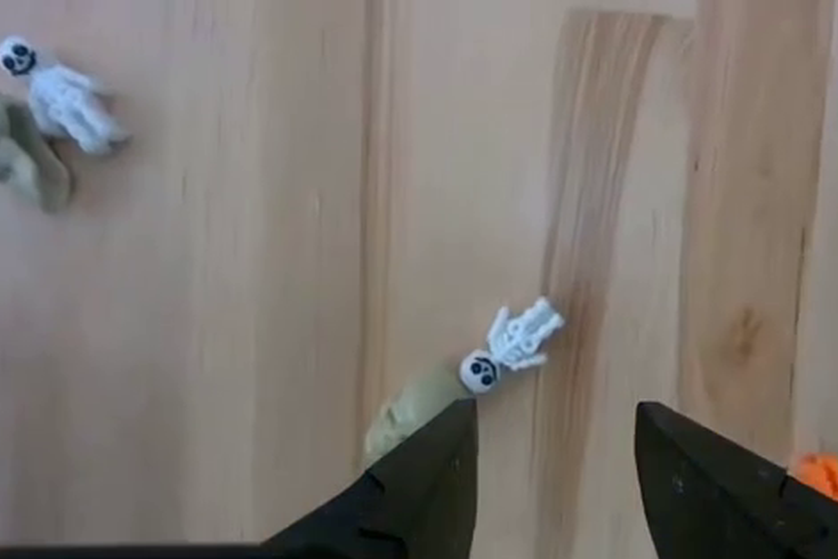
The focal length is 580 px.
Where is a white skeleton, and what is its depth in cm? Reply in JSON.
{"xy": [64, 91], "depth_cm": 15.9}
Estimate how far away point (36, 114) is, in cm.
15.8
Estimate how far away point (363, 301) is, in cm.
17.9
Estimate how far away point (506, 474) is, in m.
0.188
